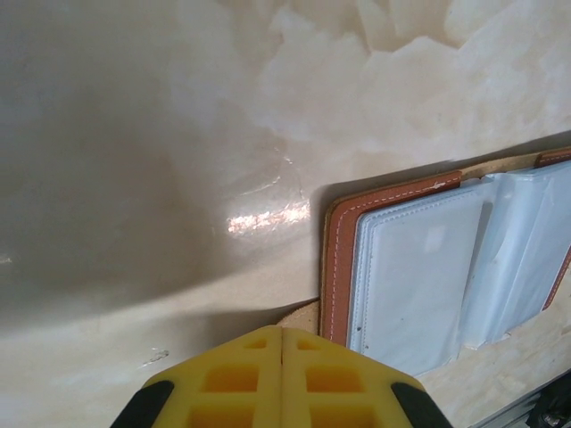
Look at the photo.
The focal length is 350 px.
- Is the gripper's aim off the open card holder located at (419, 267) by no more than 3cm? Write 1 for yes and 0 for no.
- 0
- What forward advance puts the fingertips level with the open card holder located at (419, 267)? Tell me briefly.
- Still 4.2cm.
